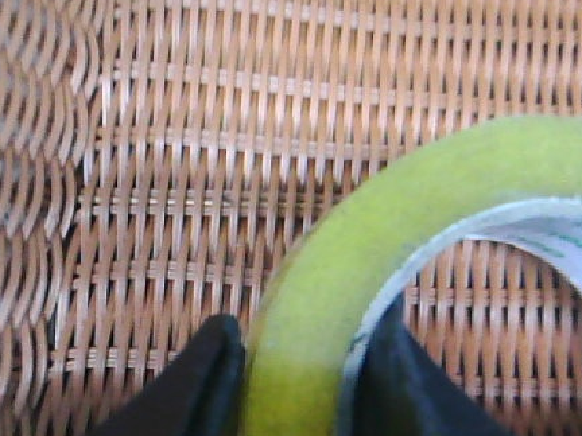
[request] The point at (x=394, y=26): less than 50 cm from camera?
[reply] Yes.
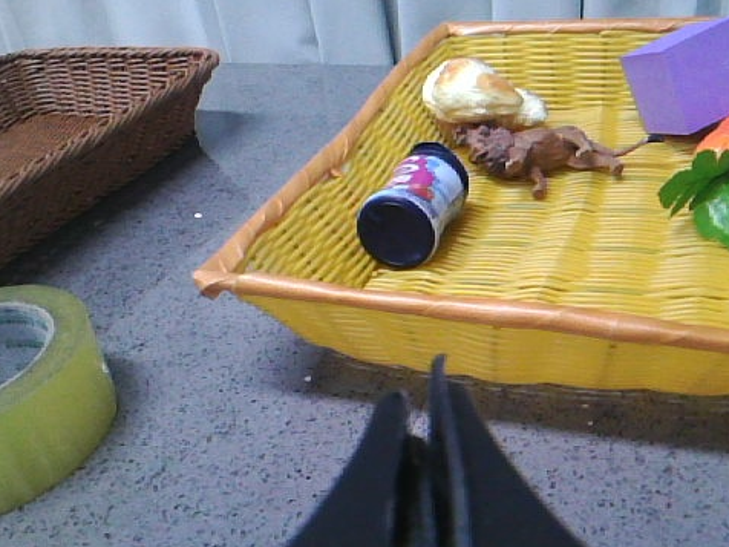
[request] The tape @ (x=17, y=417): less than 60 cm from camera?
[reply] Yes.
